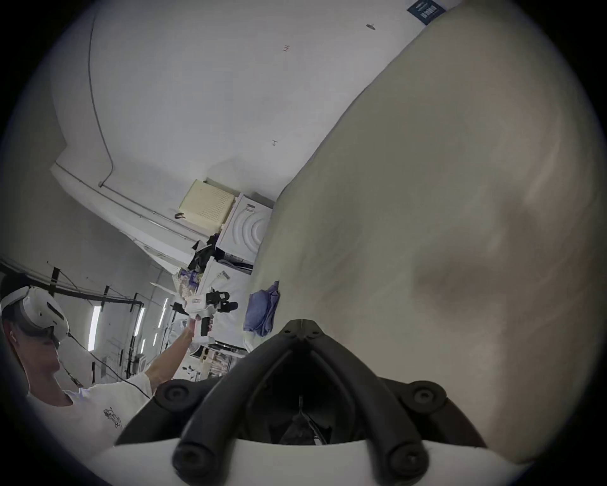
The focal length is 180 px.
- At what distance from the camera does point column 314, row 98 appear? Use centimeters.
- It's about 80.0 centimeters away.
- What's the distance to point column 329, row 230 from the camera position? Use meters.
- It's roughly 0.442 meters from the lens.
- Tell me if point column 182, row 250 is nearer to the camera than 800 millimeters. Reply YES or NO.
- NO
